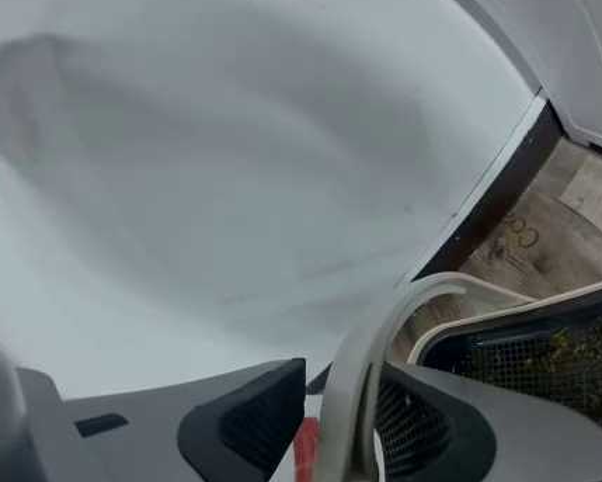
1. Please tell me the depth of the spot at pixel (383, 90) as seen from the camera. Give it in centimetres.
About 18.8 centimetres
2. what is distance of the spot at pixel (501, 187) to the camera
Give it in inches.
About 9.0 inches
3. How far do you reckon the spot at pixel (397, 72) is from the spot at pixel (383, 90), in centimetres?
About 2.5 centimetres
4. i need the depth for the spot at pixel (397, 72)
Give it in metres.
About 0.175 metres
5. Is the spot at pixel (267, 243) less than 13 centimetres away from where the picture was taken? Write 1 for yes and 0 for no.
0
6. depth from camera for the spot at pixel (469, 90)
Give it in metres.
About 0.174 metres
